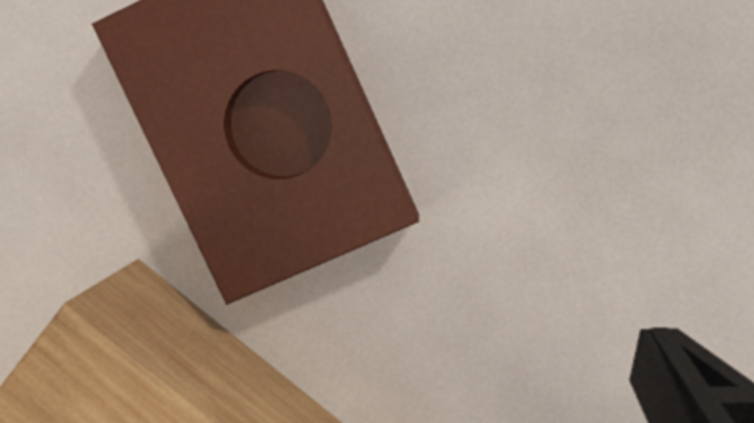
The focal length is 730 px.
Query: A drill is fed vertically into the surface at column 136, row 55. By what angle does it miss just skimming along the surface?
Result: 90°
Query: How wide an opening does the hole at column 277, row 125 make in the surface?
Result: 1in
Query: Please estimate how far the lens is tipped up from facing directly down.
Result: 10°
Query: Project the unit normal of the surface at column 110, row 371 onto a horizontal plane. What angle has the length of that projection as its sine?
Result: 0°
